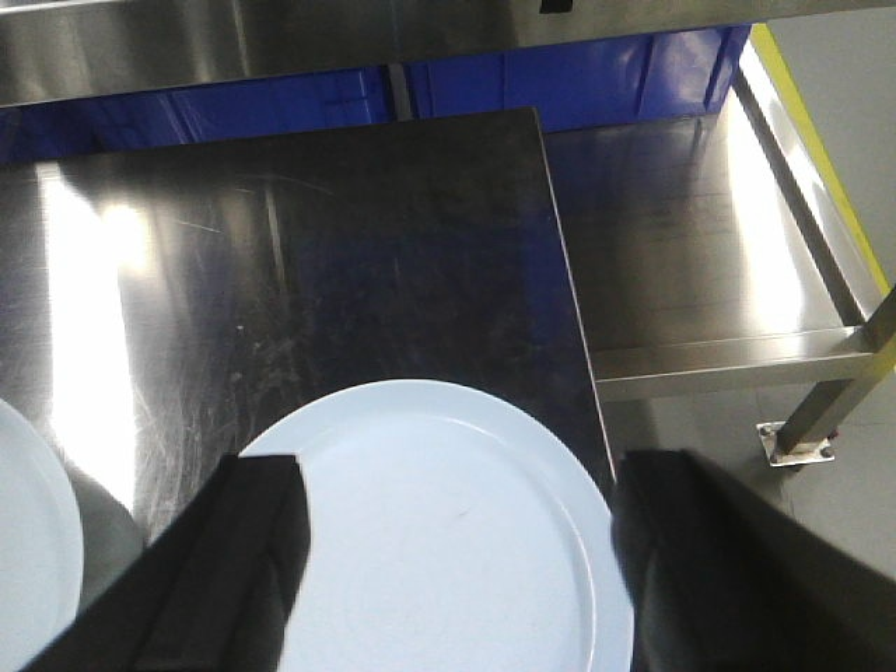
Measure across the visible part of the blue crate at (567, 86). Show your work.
True size ≈ 43.2 cm
Edges: (413, 103), (734, 68)
Size in pixels = √((734 − 413)² + (103 − 68)²) = 323 px
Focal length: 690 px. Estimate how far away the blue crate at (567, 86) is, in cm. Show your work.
Distance from the camera = focal length × true size / size in pixels = 690 × 43.2 / 323 = 92.3 cm
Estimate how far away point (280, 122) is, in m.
0.916
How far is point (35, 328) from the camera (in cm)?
38.6
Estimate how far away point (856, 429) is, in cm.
107.3
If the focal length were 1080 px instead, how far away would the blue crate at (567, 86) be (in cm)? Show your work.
Distance from the camera = focal length × true size / size in pixels = 1080 × 43.2 / 323 = 144.4 cm
